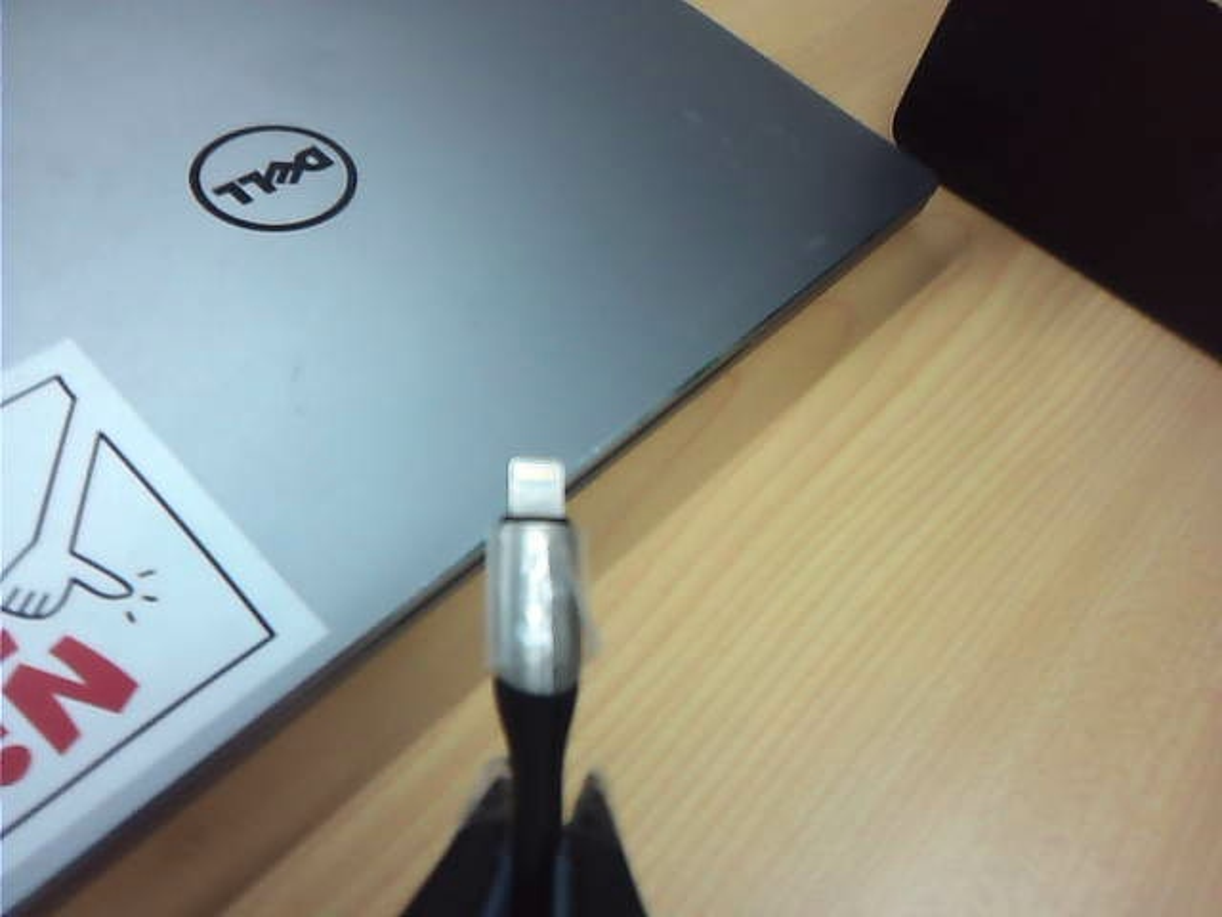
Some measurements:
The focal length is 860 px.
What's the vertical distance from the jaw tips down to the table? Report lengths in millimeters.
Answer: 82
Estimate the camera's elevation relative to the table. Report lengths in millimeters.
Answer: 182
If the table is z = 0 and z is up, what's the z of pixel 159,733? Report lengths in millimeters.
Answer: 20
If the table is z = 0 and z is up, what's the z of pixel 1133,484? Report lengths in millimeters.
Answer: 0
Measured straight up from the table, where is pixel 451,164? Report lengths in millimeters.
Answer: 20
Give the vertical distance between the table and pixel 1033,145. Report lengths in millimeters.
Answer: 31
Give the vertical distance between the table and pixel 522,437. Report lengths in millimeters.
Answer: 20
